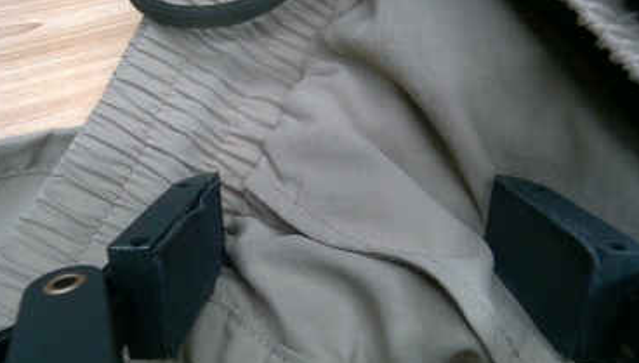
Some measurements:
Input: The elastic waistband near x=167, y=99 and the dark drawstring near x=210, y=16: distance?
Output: around 2.7 cm
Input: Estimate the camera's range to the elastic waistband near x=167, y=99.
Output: around 10.8 cm
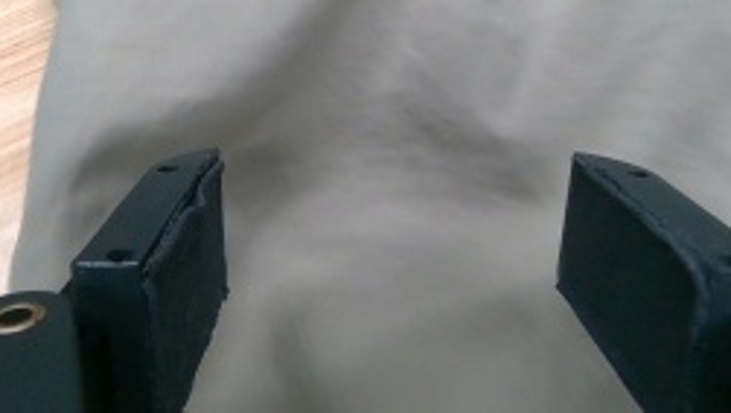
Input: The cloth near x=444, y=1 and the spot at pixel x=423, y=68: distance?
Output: around 2.3 cm
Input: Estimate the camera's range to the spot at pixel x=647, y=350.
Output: around 8.2 cm
